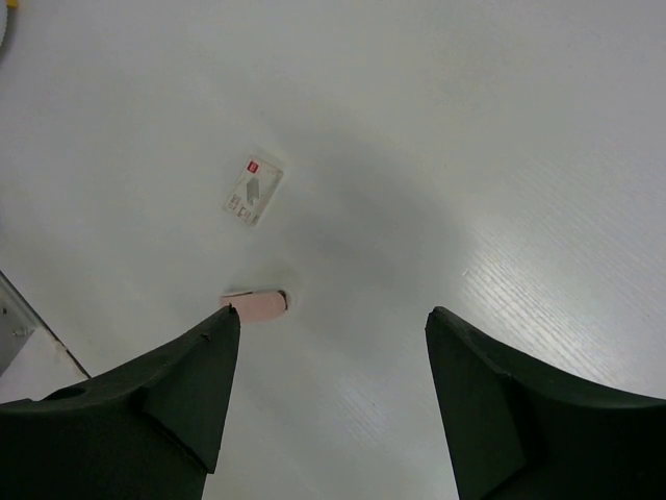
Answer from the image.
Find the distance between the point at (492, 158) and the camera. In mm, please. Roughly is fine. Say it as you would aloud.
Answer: Three hundred twenty millimetres
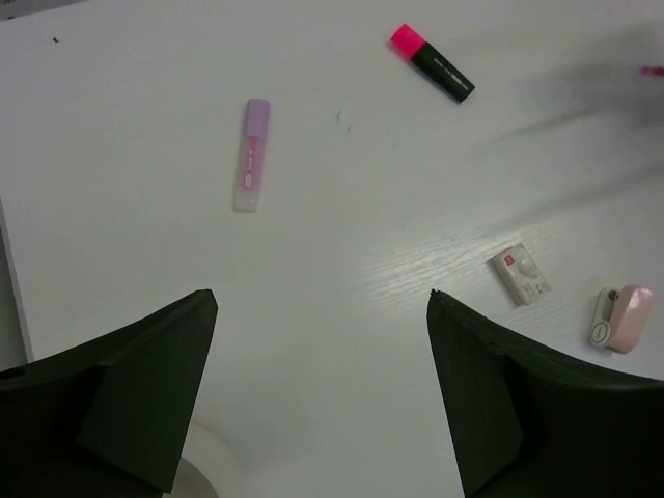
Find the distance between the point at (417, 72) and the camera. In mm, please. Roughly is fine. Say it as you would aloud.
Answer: Four hundred forty-five millimetres
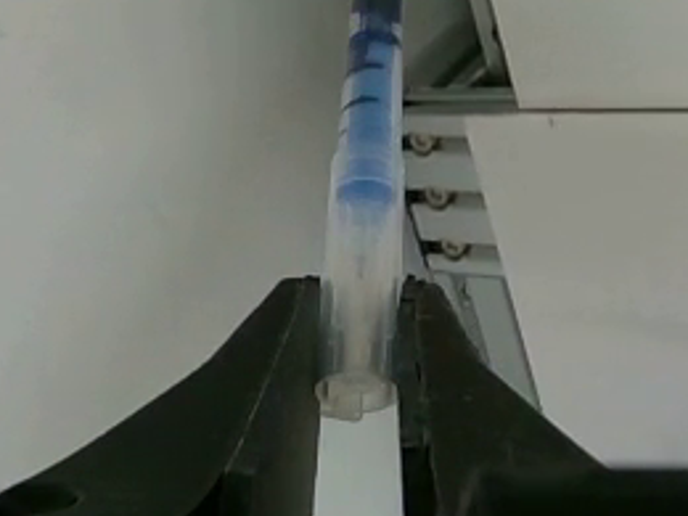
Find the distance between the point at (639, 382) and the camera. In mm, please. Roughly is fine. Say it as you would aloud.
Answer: Four hundred ninety millimetres
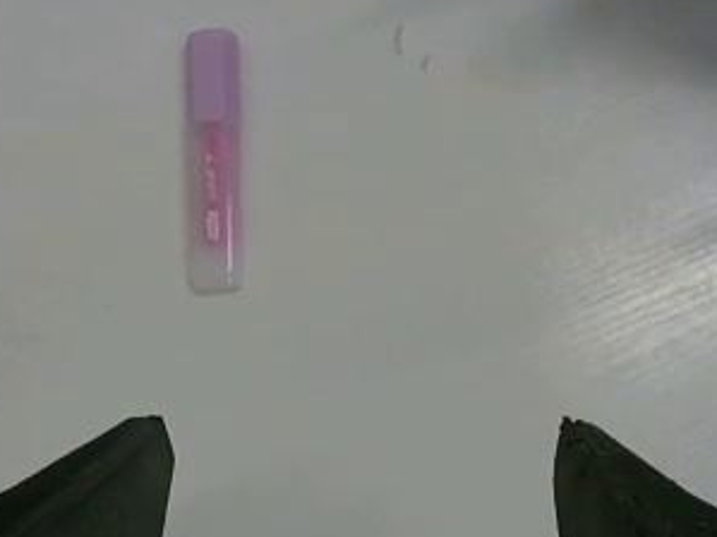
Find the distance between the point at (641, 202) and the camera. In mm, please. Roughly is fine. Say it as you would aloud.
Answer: Four hundred ten millimetres
